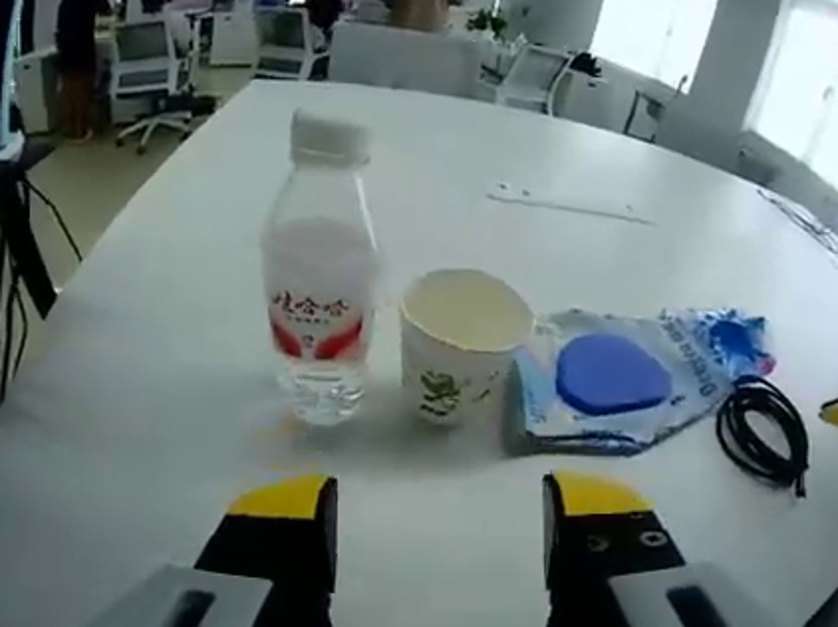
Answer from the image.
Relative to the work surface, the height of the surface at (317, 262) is 119 millimeters.
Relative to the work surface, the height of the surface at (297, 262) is 118 millimeters.
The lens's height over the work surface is 218 millimeters.
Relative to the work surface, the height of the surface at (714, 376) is 23 millimeters.
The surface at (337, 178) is 151 millimeters above the work surface.
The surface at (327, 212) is 138 millimeters above the work surface.
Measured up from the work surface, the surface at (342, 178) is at 151 millimeters.
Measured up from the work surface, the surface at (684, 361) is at 16 millimeters.
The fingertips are 102 millimeters off the work surface.
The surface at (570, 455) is 0 millimeters above the work surface.
